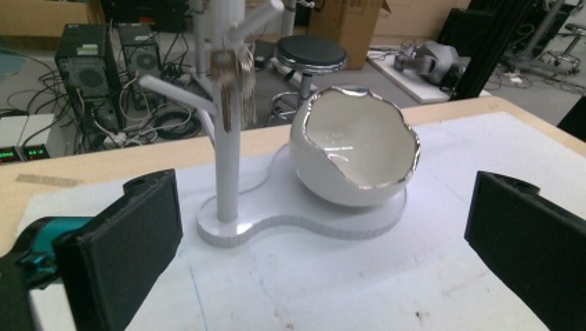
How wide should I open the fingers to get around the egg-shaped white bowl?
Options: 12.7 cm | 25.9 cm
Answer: 12.7 cm
